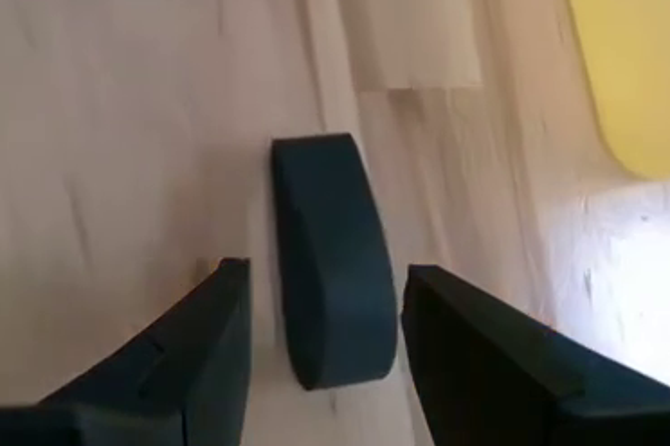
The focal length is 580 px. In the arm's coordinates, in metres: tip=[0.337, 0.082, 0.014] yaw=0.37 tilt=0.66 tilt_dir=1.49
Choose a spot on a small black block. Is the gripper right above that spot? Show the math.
Small black block: pixel (334, 286)
Where the gripper would land: (315, 280)
Gap right in the image ≈ 0.003 m
Gap up in the image ≈ -0.001 m
Image right, in the arm's axes = (cos(yaw), sin(yaw)) = (cos(0.37), sin(0.37)) = (0.932, 0.362)
Image up, in the arm's axes = (-sin(yaw), cos(yaw)) = (-0.362, 0.932)
Move = gap right · image right + gap up · image up = 0.003 · (0.932, 0.362) + (-0.001) · (-0.362, 0.932) = (0.003, 0.000) m
Goal = tip + move = (0.337, 0.082) + (0.003, 0.000) = (0.340, 0.082) m
Length of the move = √(0.003² + 0.000²) = 0.003 m
Lined up (within 0.02 m)? 0.003 < 0.02, so yes
